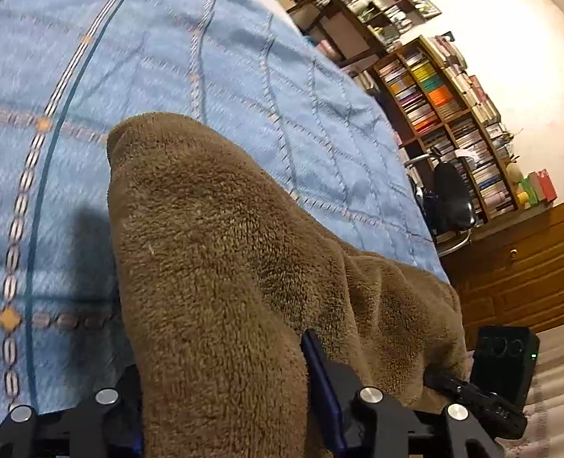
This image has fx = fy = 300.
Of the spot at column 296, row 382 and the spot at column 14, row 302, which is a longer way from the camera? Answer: the spot at column 14, row 302
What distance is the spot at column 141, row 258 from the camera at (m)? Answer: 0.087 metres
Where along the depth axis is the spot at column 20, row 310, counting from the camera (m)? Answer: 0.104 metres
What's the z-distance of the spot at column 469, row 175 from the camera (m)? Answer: 1.869 metres
